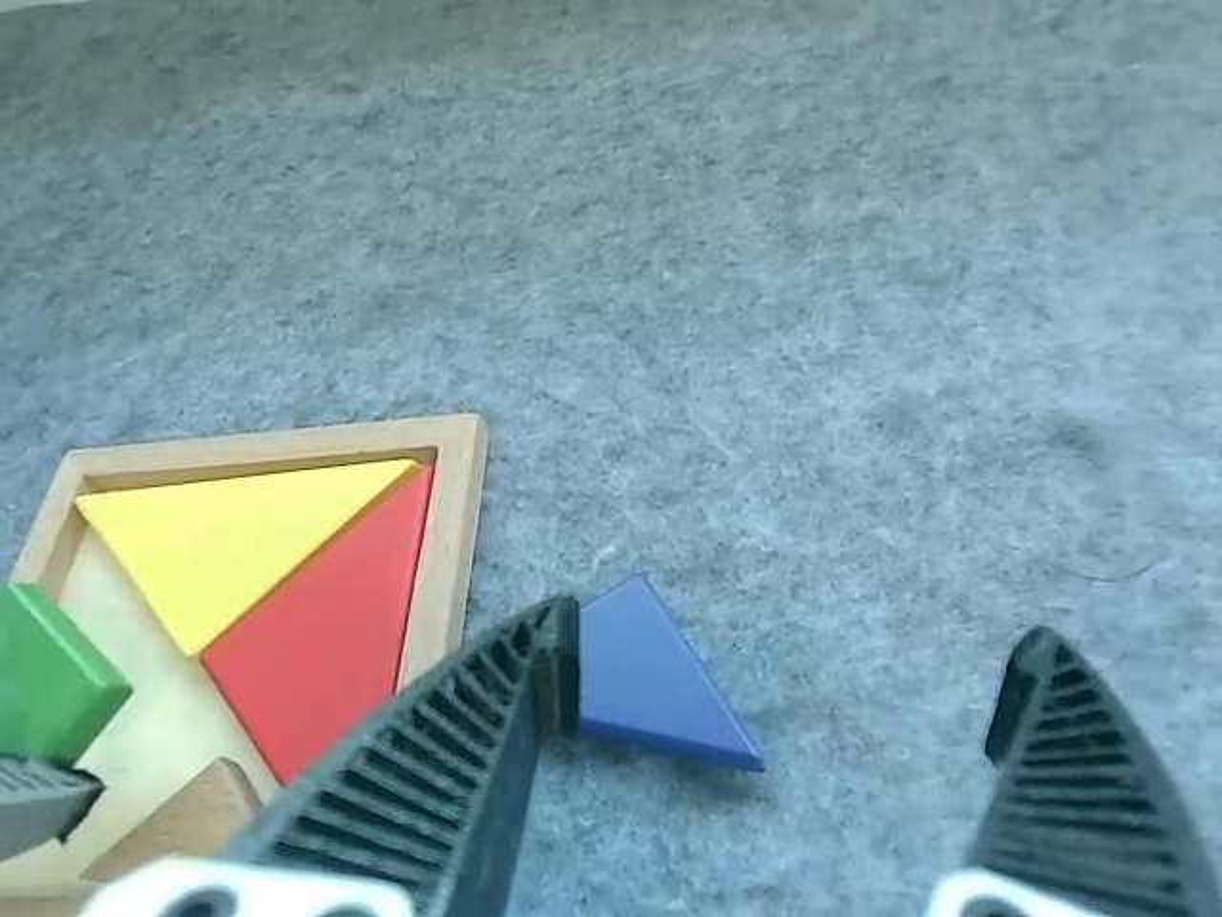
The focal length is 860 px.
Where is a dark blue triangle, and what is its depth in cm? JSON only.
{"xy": [650, 679], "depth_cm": 17.2}
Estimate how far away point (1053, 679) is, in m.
0.103
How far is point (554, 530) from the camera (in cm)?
20.6
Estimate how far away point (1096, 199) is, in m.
0.230
